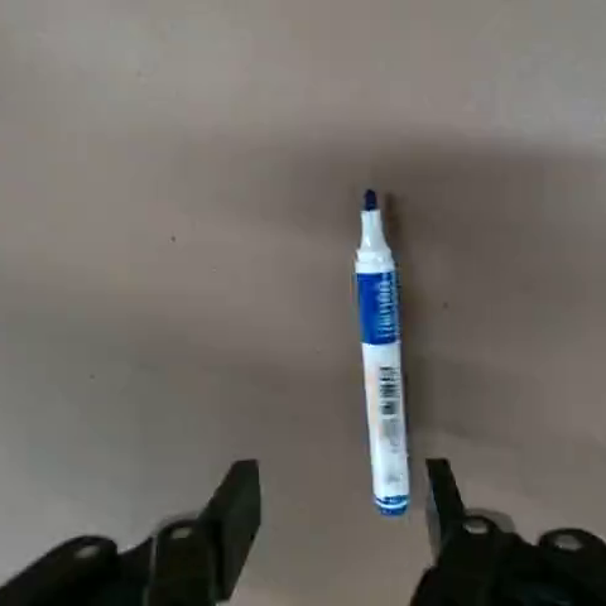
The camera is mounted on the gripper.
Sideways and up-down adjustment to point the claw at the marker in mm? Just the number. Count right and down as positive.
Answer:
[11, -31]
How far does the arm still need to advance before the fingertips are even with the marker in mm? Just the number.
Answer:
39
